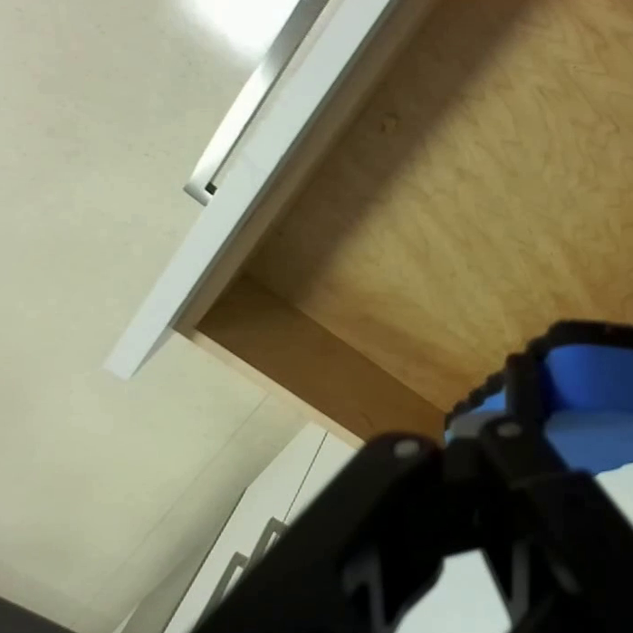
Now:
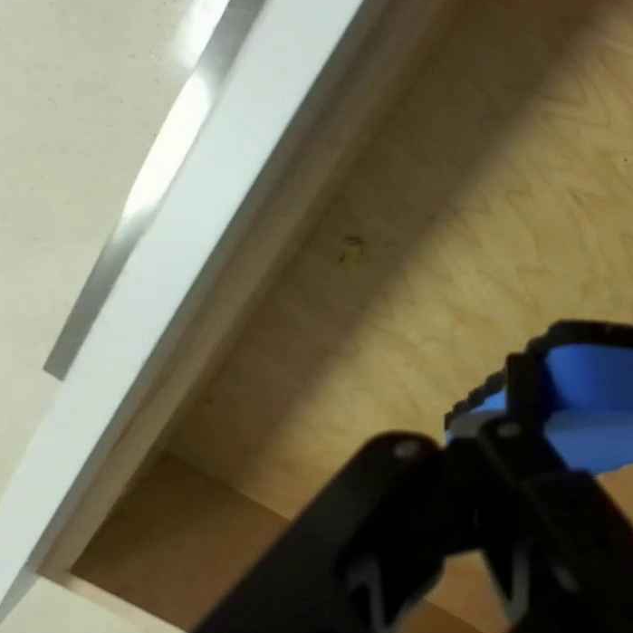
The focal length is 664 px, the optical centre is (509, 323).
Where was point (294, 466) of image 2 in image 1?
[338, 287]
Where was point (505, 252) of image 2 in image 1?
[493, 129]
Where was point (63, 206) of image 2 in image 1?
[105, 125]
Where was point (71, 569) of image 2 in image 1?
[196, 326]
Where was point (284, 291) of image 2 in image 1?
[341, 151]
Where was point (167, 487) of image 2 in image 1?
[249, 294]
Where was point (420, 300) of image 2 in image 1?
[434, 162]
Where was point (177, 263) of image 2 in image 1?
[309, 94]
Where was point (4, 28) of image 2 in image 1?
out of view
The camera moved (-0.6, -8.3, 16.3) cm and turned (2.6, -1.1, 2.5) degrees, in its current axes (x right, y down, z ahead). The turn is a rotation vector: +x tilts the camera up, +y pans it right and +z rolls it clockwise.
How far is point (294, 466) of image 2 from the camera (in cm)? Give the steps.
Same point in image 1: (338, 287)
Lens distortion: small
Without the rotation = (338, 287) rotated by (-2.6, 1.1, -2.5) degrees = (351, 324)
Disparity in y = 324 - 466 = -142 px
Pixels from centre = 324 - 323 = 1 px
Depth = (focal length * move down - pixels from centre * move ahead) / disparity = (664 * (-8.3) - 1 * 16.3) / (-142) = (-5511.2 - 16.3) / (-142) = -5527.5 / (-142) = 38.9 cm
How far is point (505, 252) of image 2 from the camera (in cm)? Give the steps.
Same point in image 1: (493, 129)
Lens distortion: small
Without the rotation = (493, 129) rotated by (-2.6, 1.1, -2.5) degrees = (498, 162)
Disparity in y = 162 - 252 = -90 px
Pixels from centre = 162 - 323 = -161 px
Depth = (focal length * move down - pixels from centre * move ahead) / disparity = (664 * (-8.3) - (-161) * 16.3) / (-90) = (-5511.2 - (-2624.3)) / (-90) = -2886.9 / (-90) = 32.1 cm
